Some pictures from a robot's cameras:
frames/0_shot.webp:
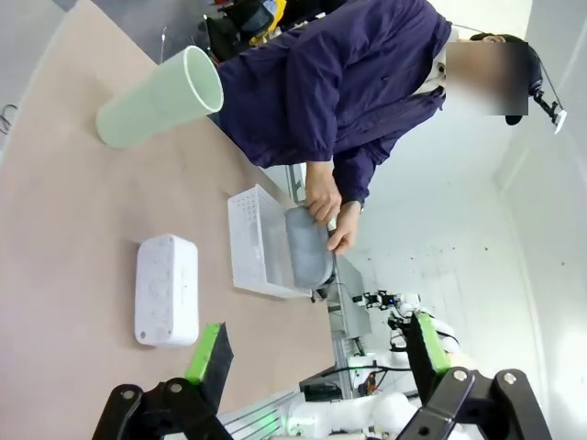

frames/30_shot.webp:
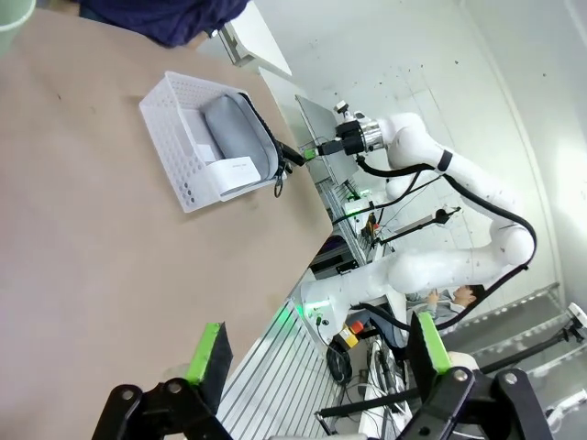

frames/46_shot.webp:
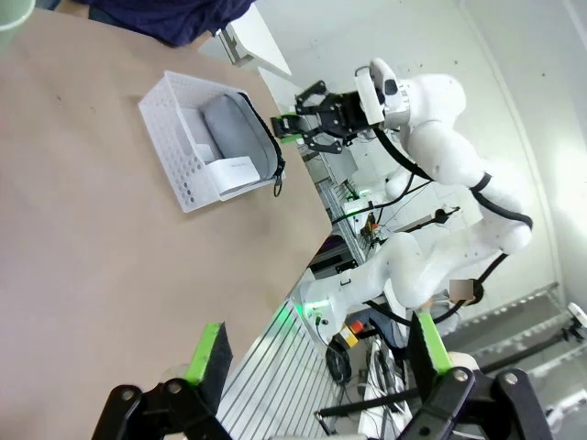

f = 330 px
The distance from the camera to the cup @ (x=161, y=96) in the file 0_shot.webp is 0.3 m.
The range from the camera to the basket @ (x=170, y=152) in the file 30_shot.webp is 0.5 m.
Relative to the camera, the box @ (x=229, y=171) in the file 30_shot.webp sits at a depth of 0.5 m.
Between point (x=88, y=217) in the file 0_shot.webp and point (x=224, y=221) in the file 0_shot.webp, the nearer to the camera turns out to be point (x=88, y=217) in the file 0_shot.webp.
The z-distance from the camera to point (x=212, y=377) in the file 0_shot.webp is 0.1 m.
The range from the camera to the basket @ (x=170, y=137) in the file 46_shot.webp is 0.5 m.
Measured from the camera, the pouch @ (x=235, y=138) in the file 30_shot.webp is 0.6 m away.
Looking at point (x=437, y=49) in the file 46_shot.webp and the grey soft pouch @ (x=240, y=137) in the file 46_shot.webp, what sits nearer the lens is the grey soft pouch @ (x=240, y=137) in the file 46_shot.webp.
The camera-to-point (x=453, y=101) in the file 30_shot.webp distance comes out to 2.8 m.
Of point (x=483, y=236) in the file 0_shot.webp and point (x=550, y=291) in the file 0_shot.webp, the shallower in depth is point (x=550, y=291) in the file 0_shot.webp.
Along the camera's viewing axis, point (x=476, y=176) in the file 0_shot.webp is 3.4 m out.
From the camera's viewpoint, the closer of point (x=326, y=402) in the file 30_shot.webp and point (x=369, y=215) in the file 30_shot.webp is point (x=326, y=402) in the file 30_shot.webp.
